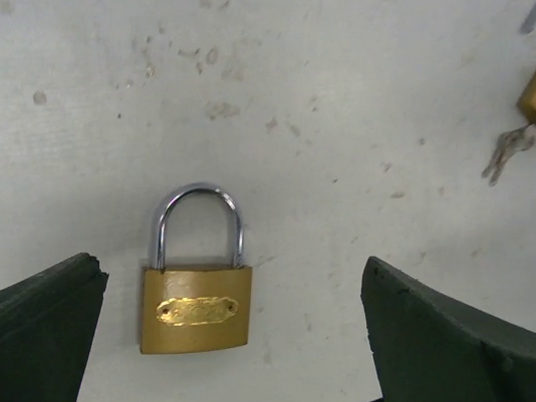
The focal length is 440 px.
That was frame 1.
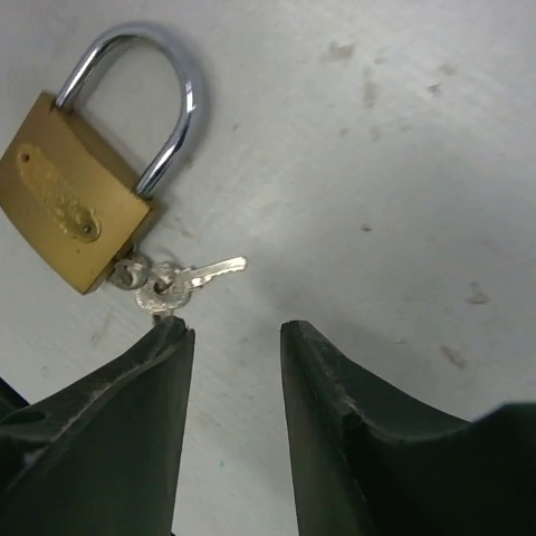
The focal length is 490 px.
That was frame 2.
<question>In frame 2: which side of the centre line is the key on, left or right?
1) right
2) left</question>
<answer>2</answer>
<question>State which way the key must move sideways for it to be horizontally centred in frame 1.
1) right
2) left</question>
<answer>2</answer>
